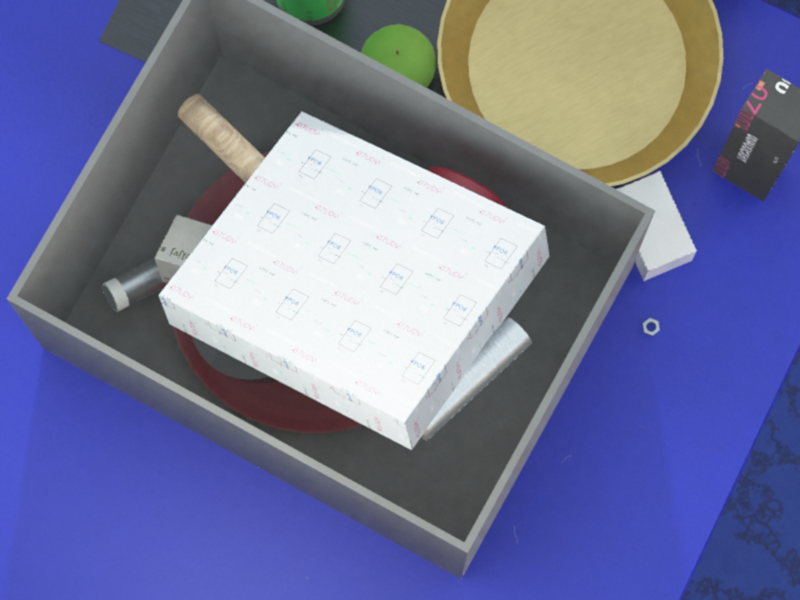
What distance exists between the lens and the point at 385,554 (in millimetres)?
2316

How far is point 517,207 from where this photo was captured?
7.704 ft

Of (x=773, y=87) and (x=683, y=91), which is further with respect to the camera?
(x=683, y=91)

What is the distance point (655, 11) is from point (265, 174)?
416 mm

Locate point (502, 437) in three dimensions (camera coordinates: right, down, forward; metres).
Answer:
(0.085, 0.114, 2.330)

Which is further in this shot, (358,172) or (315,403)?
(315,403)

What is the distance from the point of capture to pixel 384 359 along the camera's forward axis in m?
2.081

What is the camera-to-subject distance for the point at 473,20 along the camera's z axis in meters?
2.391

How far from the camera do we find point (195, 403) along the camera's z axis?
6.951 feet

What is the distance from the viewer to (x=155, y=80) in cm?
220.2

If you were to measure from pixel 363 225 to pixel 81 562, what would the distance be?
39.9 centimetres

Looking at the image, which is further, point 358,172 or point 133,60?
point 133,60

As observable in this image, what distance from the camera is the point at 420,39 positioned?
2.345 metres

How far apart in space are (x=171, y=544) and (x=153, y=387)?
0.199 meters

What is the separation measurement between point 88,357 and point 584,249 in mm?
436

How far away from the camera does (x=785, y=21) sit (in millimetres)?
2402

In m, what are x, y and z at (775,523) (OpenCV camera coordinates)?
(0.407, 0.243, 3.038)

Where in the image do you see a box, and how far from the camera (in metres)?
(664,229), 2.325 metres
